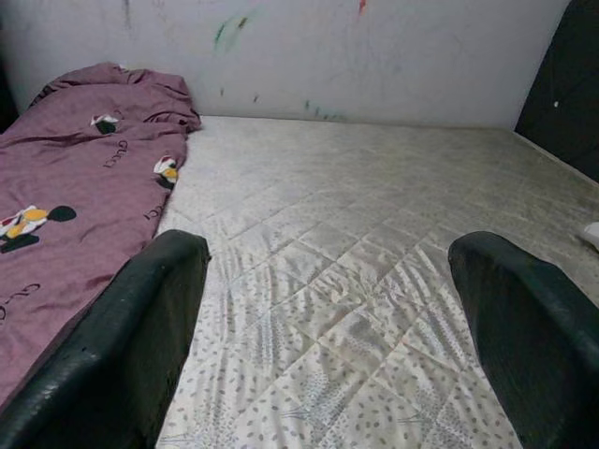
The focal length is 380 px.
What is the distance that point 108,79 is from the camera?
116.5cm

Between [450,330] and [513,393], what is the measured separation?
1.943 ft

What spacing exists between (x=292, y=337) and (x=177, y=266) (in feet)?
1.74

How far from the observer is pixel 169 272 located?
2.97 inches

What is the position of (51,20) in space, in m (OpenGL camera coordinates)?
(-0.736, 0.597, -1.129)

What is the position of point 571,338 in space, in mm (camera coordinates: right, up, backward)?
(44, -19, -63)

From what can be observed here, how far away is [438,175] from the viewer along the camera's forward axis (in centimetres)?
109.6

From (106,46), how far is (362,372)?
3.975 feet

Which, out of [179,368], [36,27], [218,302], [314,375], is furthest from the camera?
[36,27]

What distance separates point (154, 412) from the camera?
74mm

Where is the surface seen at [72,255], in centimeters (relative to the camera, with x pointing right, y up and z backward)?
(-39.3, -5.9, -65.6)

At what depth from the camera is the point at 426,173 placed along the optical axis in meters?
1.10

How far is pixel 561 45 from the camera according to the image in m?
1.28

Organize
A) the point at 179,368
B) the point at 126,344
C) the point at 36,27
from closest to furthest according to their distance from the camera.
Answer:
the point at 126,344
the point at 179,368
the point at 36,27

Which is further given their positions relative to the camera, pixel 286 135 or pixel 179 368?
pixel 286 135

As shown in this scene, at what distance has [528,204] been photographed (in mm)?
1008

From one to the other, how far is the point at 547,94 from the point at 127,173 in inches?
54.30

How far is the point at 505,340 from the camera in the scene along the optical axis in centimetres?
8.1

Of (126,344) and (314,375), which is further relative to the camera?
(314,375)

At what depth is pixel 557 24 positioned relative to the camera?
1.30 metres

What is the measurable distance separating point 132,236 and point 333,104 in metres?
0.91

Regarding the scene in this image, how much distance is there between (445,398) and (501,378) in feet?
1.65

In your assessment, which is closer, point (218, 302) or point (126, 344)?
point (126, 344)
